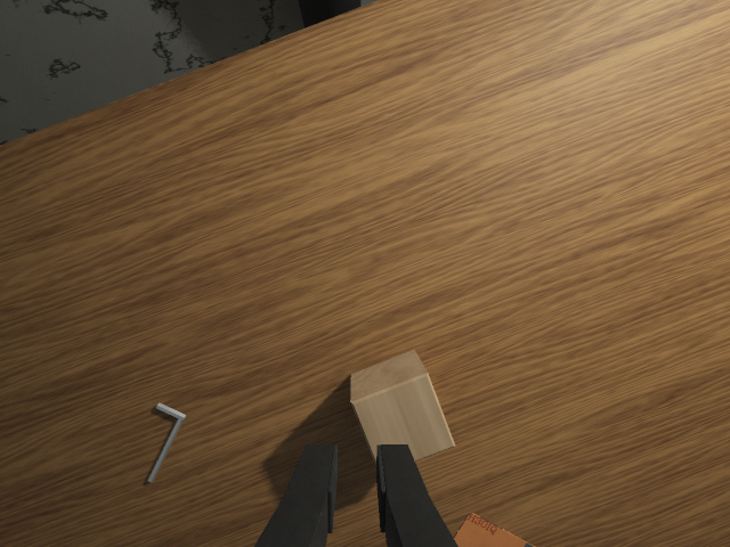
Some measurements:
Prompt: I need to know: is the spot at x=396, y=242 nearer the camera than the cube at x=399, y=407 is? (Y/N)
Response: N.

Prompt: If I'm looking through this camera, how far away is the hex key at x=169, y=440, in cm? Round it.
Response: Roughly 21cm from the viewpoint.

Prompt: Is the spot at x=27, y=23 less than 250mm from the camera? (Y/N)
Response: N.

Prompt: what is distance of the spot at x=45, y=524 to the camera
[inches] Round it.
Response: That's 9in.

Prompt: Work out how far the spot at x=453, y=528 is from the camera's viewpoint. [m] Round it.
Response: Estimated at 0.22m.

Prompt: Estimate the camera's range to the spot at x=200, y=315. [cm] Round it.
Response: Around 21cm.

